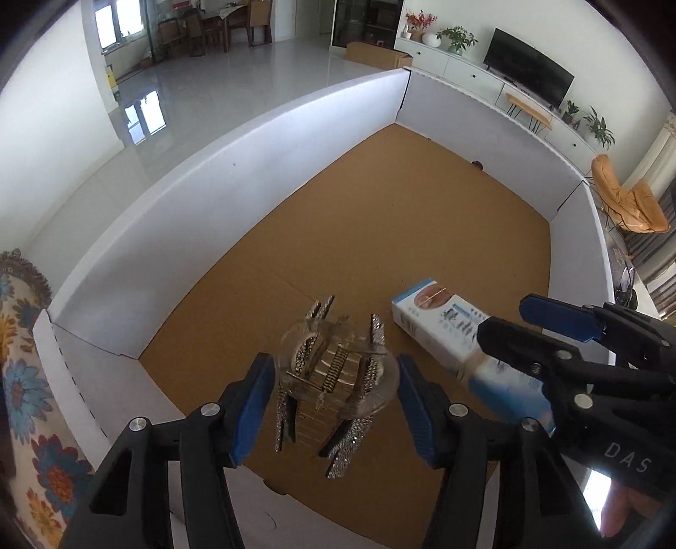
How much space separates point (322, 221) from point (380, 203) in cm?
6.2

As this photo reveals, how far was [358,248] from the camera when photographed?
0.683ft

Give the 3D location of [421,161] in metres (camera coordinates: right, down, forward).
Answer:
(0.109, -0.160, 0.273)

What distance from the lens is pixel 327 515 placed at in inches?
4.86

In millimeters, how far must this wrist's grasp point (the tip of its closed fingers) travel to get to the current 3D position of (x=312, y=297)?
67

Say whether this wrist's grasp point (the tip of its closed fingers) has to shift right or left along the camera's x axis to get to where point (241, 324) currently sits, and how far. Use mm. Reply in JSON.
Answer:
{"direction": "left", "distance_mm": 64}

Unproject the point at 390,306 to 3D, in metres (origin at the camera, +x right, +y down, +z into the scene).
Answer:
(0.044, 0.010, 0.191)

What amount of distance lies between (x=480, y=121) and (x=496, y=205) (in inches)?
4.65

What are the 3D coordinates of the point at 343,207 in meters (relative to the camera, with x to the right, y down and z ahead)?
(0.011, -0.077, 0.225)

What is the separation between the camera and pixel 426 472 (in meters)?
0.139

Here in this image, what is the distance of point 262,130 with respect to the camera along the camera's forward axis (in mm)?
153

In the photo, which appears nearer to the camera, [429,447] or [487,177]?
[429,447]

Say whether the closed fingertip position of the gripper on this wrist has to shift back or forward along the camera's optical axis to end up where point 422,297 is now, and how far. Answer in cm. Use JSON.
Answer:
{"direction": "forward", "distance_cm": 3.2}

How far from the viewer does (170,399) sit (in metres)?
0.146

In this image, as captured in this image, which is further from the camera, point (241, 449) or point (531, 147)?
point (531, 147)

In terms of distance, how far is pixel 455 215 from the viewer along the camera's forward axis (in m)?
0.240

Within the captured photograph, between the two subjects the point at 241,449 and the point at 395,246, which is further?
the point at 395,246

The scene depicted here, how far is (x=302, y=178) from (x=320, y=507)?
0.269 metres

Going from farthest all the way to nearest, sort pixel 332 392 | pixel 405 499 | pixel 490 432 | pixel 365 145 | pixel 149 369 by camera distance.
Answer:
pixel 365 145, pixel 149 369, pixel 405 499, pixel 332 392, pixel 490 432

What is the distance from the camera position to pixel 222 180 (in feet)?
0.502

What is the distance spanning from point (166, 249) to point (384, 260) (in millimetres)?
163

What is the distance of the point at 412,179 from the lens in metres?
0.254

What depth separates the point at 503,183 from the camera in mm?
285

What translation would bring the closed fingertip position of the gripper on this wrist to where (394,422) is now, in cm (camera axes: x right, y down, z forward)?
(4.3, 5.2, 2.4)

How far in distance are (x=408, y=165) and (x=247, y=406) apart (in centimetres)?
28.9

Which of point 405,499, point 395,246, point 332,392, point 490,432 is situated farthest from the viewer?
point 395,246

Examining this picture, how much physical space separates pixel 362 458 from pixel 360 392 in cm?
8.4
